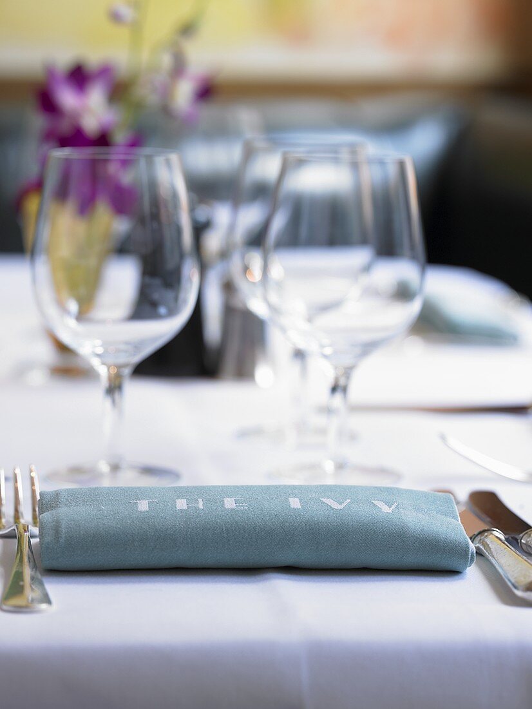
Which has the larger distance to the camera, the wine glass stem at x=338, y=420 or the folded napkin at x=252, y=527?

the wine glass stem

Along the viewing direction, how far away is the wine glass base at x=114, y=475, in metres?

0.906 m

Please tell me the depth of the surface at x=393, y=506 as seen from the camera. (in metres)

0.792 m

